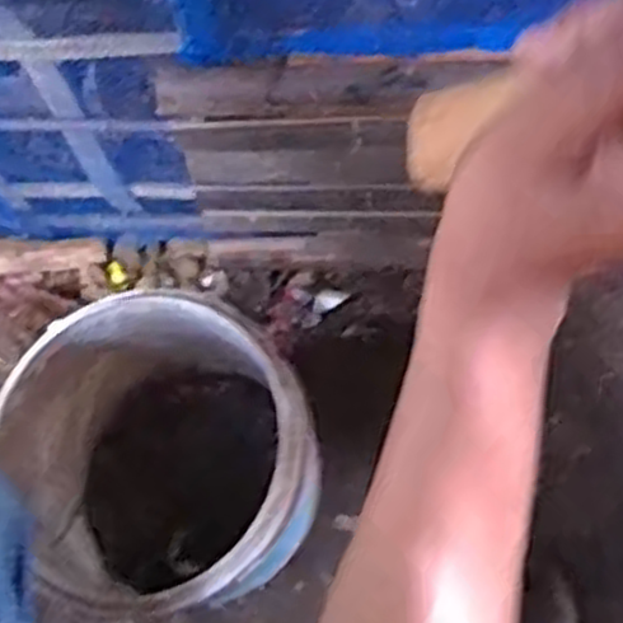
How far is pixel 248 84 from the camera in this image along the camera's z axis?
53.2cm

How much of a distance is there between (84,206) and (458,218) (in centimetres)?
51.4

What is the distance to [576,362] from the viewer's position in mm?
757

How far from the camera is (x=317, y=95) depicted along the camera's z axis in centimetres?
52.4

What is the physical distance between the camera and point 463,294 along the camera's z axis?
28.8cm

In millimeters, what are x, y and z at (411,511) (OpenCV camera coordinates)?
(34, 67, 325)

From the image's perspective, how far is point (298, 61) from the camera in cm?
51.7

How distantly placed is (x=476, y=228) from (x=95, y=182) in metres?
0.480

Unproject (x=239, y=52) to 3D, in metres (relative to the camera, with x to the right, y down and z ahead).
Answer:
(-0.041, -0.147, 0.518)

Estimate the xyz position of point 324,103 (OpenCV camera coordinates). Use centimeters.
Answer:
(0.8, -12.1, 53.0)

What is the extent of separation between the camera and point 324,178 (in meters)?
0.601

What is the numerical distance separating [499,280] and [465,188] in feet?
0.099

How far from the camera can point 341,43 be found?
1.644 feet

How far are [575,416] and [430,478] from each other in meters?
0.466

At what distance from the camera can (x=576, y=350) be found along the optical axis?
760 mm

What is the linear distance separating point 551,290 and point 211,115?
31.5cm

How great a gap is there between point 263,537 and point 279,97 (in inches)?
9.90

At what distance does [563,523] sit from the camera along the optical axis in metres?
0.729
